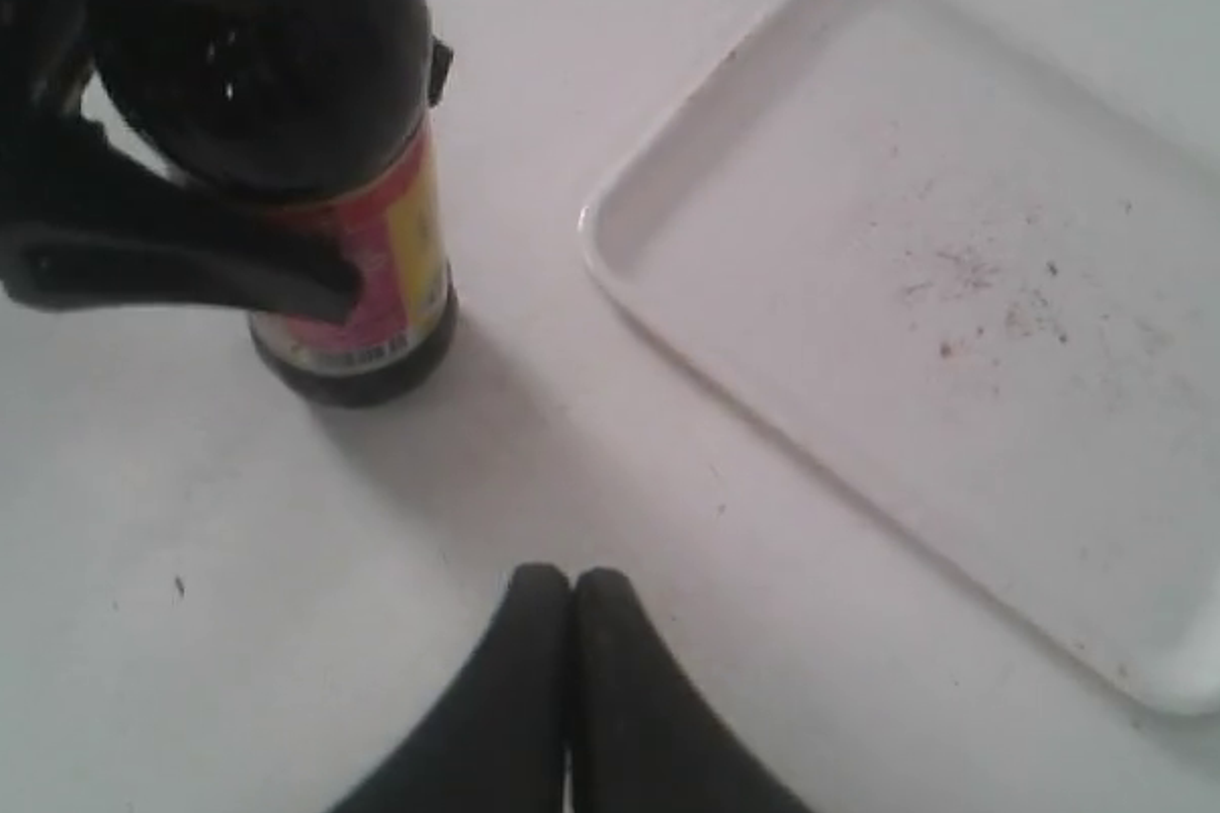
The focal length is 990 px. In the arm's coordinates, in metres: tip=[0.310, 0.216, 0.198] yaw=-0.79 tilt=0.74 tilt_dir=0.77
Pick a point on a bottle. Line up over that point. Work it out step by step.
Bottle: pixel (280, 67)
Where the gripper would land: (547, 734)
Offset right in the picture ≈ -0.053 m
Offset up in the picture ≈ 0.104 m
Picture right, in the arm's axes = (cos(yaw), sin(yaw)) = (cos(-0.79), sin(-0.79)) = (0.704, -0.710)
Picture up, in the arm's axes = (-sin(yaw), cos(yaw)) = (0.710, 0.704)
Move = offset right * picture right + offset up * picture up = -0.053 * (0.704, -0.710) + 0.104 * (0.710, 0.704) = (0.037, 0.111) m
New position = tip + move = (0.310, 0.216) + (0.037, 0.111) = (0.347, 0.327) m
Length of the move = sqrt(0.037^2 + 0.111^2) = 0.117 m
Lined up to begin with (within 0.02 m)? 0.117 >= 0.02, so no
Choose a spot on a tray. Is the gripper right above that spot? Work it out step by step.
Tray: pixel (941, 265)
Where the gripper would land: (547, 734)
Offset right in the picture ≈ 0.139 m
Offset up in the picture ≈ 0.163 m
Picture right, in the arm's axes = (cos(yaw), sin(yaw)) = (cos(-0.79), sin(-0.79)) = (0.704, -0.710)
Picture up, in the arm's axes = (-sin(yaw), cos(yaw)) = (0.710, 0.704)
Move = offset right * picture right + offset up * picture up = 0.139 * (0.704, -0.710) + 0.163 * (0.710, 0.704) = (0.214, 0.016) m
New position = tip + move = (0.310, 0.216) + (0.214, 0.016) = (0.524, 0.232) m
Length of the move = sqrt(0.214^2 + 0.016^2) = 0.215 m
Lined up (within 0.02 m)? 0.215 >= 0.02, so no
